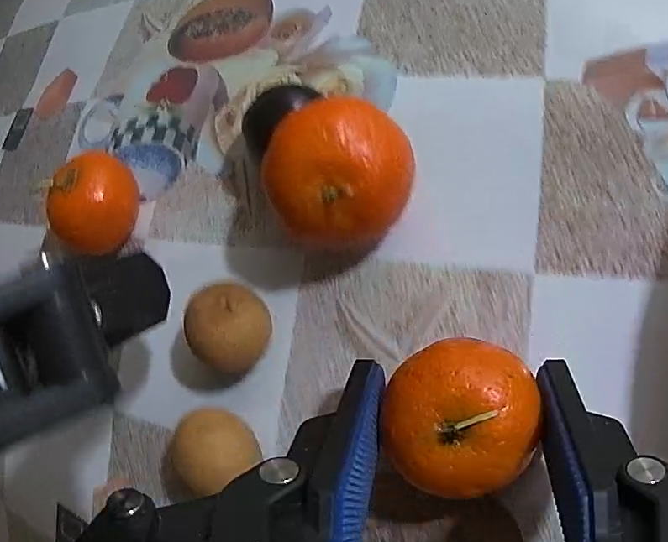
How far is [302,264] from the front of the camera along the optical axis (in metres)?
0.15

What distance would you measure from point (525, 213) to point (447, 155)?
0.096 ft

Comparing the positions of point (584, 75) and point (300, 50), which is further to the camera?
point (300, 50)

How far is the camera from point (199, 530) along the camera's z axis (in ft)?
0.25

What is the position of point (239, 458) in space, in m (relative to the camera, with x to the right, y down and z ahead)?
(-0.027, 0.049, 0.128)

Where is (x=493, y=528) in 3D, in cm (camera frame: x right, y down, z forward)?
(3.8, 6.7, 11.7)

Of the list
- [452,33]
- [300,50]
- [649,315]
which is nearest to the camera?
[649,315]

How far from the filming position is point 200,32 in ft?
0.66

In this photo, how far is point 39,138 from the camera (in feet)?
0.74

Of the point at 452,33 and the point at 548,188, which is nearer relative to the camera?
the point at 548,188

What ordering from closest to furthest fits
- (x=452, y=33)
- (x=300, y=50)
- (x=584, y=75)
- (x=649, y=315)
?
(x=649, y=315) → (x=584, y=75) → (x=452, y=33) → (x=300, y=50)

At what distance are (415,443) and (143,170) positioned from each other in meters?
0.15

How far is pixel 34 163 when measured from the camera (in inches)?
8.74

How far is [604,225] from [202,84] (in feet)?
0.51

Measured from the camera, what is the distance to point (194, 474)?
128 mm

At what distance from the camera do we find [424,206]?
145 millimetres

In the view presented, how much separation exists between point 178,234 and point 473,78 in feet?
0.37

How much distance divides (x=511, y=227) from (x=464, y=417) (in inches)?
2.33

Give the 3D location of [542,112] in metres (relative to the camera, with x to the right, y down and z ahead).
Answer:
(0.060, -0.047, 0.138)

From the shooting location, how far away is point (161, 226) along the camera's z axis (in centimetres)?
17.9

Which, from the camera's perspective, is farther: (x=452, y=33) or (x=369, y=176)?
(x=452, y=33)

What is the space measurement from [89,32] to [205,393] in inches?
8.03

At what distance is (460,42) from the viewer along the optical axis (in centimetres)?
15.4
